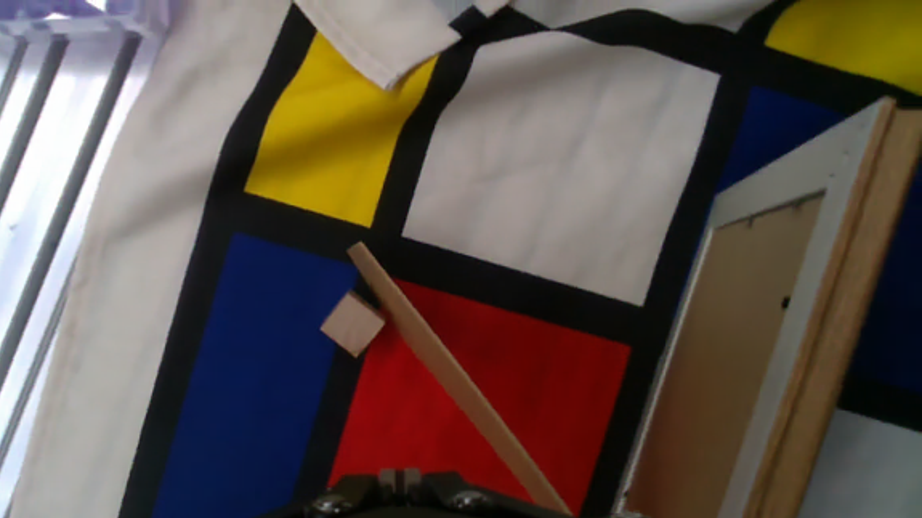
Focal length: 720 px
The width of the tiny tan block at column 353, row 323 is 2.8 cm.
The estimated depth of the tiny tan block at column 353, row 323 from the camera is 43.8 cm.
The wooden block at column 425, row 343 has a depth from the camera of 41.5 cm.
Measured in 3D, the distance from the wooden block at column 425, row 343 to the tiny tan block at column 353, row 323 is 5.0 cm.
